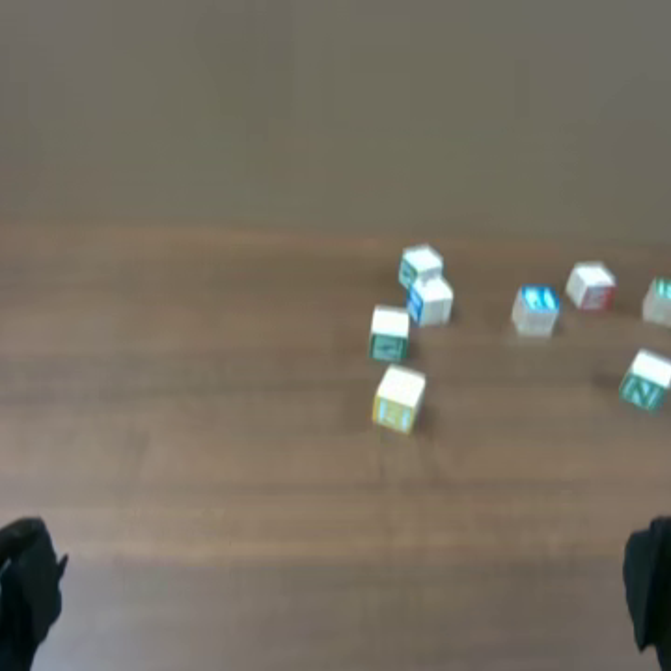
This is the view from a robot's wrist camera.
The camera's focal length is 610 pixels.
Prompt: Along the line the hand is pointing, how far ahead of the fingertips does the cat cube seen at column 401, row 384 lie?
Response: 31.2 centimeters

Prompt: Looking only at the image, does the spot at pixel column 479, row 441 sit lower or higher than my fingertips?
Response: higher

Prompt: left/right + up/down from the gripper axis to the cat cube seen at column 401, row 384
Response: right: 3.6 centimeters; down: 15.4 centimeters

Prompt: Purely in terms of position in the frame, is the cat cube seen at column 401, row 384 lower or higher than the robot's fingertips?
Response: higher

